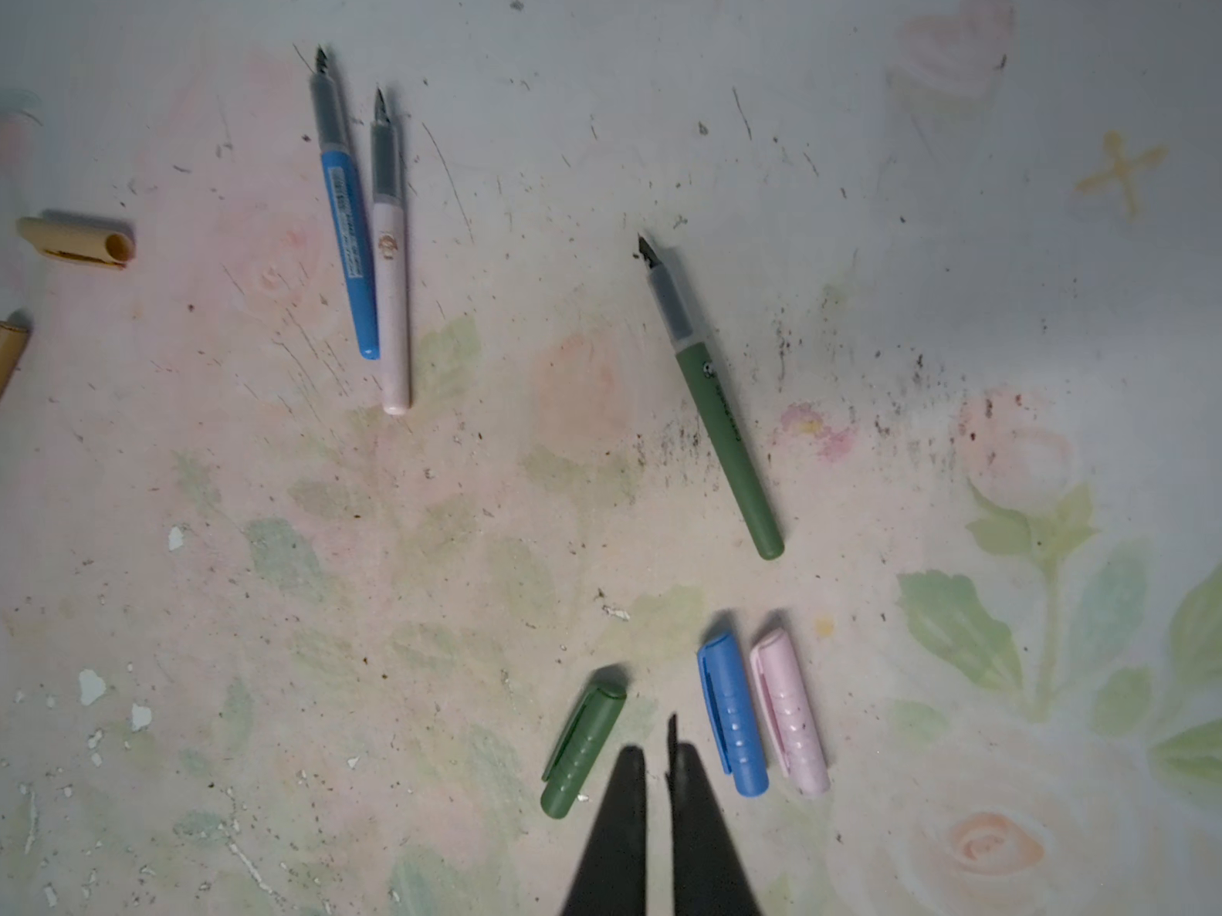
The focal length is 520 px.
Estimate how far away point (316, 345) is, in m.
0.237
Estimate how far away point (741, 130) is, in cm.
19.4
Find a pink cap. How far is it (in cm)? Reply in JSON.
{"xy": [787, 712], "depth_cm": 19.4}
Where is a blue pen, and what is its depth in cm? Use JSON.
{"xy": [351, 255], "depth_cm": 21.9}
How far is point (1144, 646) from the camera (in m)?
0.179
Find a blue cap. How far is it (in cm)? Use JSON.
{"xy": [732, 716], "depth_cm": 19.9}
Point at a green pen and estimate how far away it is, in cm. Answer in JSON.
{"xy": [724, 438], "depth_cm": 19.3}
